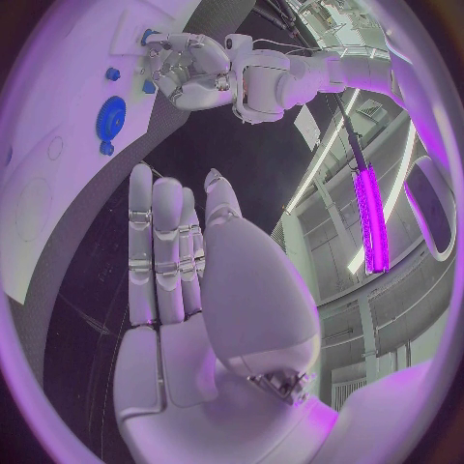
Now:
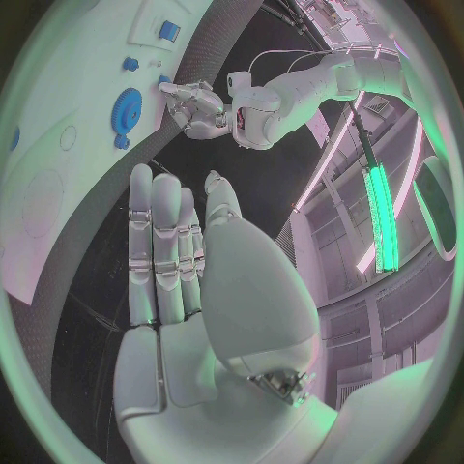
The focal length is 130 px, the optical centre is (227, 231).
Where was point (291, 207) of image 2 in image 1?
[282, 209]
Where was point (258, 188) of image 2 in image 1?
[248, 191]
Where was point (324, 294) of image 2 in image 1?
[316, 295]
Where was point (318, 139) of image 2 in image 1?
[309, 143]
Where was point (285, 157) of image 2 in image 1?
[276, 159]
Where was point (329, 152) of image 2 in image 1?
[321, 154]
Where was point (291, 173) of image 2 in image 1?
[281, 176]
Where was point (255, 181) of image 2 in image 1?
[246, 183]
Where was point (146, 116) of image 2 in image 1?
[131, 122]
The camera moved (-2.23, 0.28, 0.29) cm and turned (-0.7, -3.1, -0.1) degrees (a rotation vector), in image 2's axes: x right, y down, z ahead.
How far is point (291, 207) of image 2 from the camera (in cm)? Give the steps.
Match in image 1: (282, 209)
Lens distortion: too large to triangulate
Estimated depth ≈ 117.6 cm
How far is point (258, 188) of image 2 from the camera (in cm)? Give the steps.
Match in image 1: (248, 191)
Lens distortion: too large to triangulate
Estimated depth ≈ 107.8 cm
